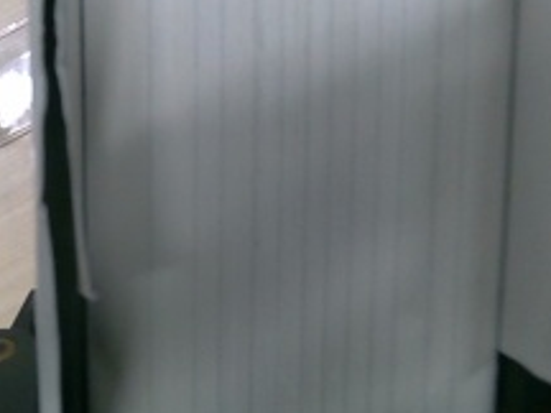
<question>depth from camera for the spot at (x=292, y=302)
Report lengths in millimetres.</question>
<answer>62</answer>
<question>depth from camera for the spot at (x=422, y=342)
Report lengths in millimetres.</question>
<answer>66</answer>
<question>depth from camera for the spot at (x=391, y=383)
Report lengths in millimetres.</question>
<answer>65</answer>
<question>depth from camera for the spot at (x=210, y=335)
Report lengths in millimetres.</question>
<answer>60</answer>
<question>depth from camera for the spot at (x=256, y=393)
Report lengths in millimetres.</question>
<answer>62</answer>
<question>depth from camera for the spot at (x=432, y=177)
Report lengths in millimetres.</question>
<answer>64</answer>
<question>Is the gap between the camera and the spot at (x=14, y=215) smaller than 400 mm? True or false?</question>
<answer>True.</answer>
